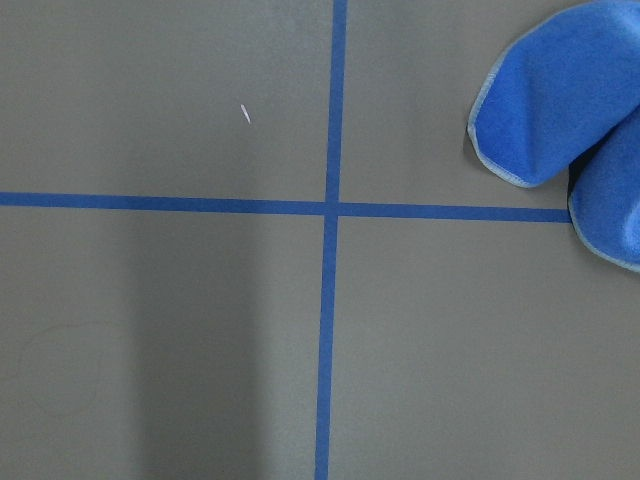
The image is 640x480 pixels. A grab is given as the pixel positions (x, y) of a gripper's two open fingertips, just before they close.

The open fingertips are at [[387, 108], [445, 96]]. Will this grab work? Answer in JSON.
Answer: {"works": false, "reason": "misses"}

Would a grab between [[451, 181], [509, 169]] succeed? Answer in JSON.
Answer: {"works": false, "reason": "slips"}

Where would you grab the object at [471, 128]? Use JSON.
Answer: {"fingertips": [[453, 145], [493, 136]]}

